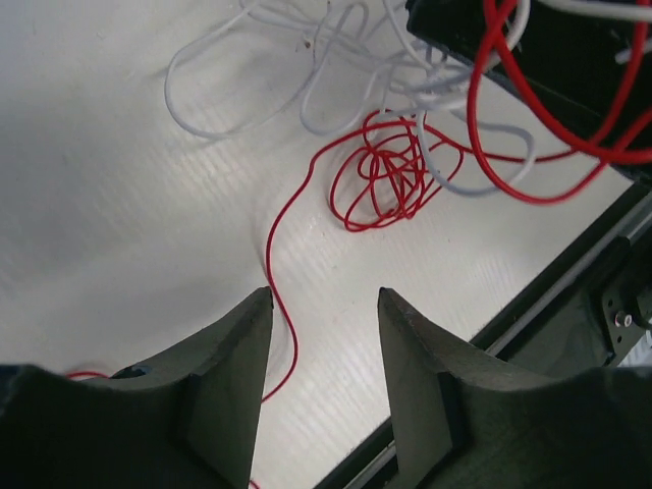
| true distance point [313, 214] to the red coil at [387, 178] | 48mm. |
| true distance point [614, 279] to point [479, 175] | 167mm. |
| true distance point [225, 288] to point [207, 401] | 118mm. |
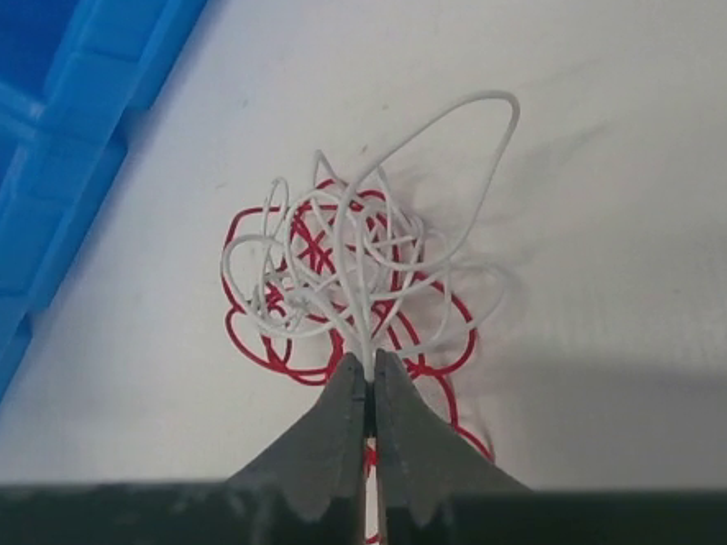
| true distance point [224, 386] to point [414, 135] | 137mm. |
| true distance point [366, 73] to point [138, 191] | 160mm. |
| true distance point [432, 309] to point [99, 156] | 201mm. |
